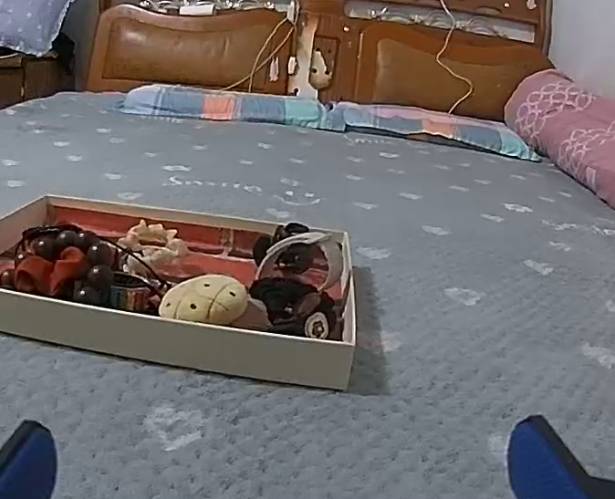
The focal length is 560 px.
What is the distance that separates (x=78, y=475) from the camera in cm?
24.5

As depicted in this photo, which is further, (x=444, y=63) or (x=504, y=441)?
(x=444, y=63)

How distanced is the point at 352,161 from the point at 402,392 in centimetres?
90.0

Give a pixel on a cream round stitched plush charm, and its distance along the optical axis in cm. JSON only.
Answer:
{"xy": [203, 299], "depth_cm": 37.4}

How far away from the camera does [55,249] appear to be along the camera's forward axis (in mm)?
407

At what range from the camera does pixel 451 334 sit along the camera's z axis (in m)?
0.442

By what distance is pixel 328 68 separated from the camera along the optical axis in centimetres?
198.2

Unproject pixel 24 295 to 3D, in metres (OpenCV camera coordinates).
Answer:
(-0.191, 0.031, 0.346)

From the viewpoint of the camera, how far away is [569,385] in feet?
1.232

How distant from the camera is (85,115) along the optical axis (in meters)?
1.474

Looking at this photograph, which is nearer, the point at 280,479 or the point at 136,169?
the point at 280,479

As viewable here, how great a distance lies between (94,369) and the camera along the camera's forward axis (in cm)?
33.6

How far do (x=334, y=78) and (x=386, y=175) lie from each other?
3.316 feet

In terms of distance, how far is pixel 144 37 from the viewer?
1977 mm

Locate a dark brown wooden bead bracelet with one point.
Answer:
(99, 274)

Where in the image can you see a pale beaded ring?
(153, 235)

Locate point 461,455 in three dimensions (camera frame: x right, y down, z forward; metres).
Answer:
(0.089, 0.117, 0.298)

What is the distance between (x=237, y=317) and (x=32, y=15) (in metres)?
1.945

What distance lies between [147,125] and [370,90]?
891mm
